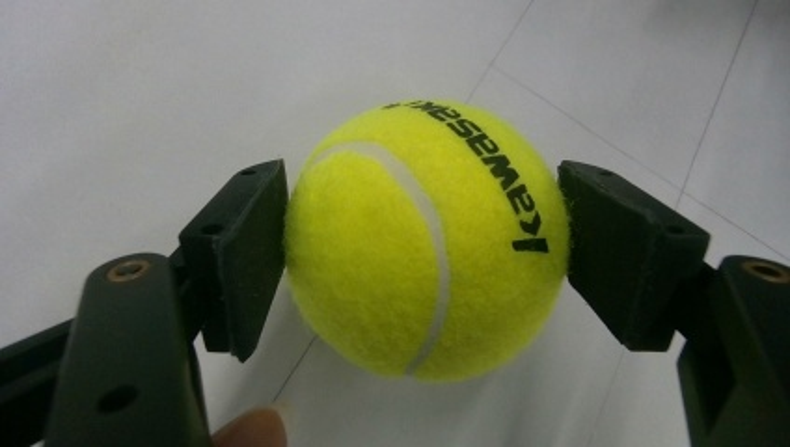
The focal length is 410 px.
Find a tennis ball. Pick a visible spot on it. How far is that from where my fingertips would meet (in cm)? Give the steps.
Where the fingertips would meet: at (412, 206), depth ≈ 10.8 cm
Tennis ball: at (425, 218), depth ≈ 6.2 cm
Forward = object depth - fingertip depth = 6.2 - 10.8 = -4.6 cm
Right of the fingertips ≈ 0.0 cm
Down from the fingertips ≈ 0.4 cm
Straight-line distance = √(forward² + right² + down²) = √((-4.6)² + 0.0² + 0.4²) = 4.6 cm
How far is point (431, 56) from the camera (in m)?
0.157
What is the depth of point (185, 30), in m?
0.140
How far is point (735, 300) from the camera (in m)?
0.061
